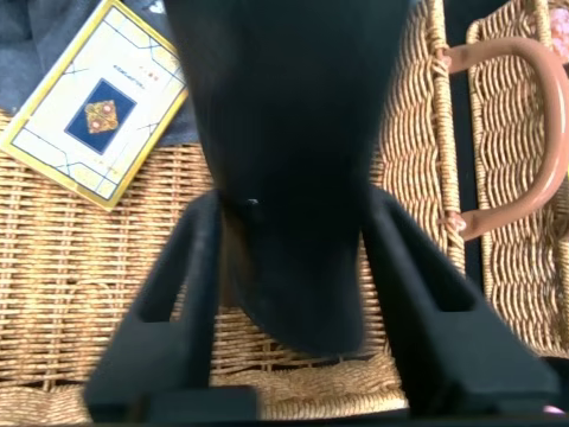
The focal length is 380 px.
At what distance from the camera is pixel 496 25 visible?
1.091 ft

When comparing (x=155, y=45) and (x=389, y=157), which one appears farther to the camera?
(x=389, y=157)

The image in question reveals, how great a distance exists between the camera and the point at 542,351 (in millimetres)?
286

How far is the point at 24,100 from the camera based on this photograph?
197 mm

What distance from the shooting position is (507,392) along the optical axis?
0.064 m

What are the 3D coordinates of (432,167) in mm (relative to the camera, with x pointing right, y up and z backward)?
(93, 29, -249)

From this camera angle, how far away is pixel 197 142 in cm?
24.3

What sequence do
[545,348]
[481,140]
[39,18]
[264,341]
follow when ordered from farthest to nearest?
[481,140]
[545,348]
[264,341]
[39,18]

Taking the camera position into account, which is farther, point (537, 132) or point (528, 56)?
point (537, 132)

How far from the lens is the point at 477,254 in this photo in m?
0.327

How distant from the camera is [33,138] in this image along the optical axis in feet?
0.594

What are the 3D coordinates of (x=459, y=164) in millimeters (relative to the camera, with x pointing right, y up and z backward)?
(146, 41, -332)

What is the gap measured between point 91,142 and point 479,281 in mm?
307

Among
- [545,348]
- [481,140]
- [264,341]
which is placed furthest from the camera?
[481,140]

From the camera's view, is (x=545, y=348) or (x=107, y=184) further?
(x=545, y=348)

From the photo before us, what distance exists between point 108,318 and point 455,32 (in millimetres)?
359

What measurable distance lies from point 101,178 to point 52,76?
55 mm

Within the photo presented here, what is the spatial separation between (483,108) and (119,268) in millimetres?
319

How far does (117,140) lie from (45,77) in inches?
1.77

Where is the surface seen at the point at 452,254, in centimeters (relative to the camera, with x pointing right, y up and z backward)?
(9.8, -2.4, -23.1)

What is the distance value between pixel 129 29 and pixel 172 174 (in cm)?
8.4

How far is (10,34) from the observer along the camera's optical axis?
0.193 meters

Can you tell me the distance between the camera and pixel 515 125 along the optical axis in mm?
311
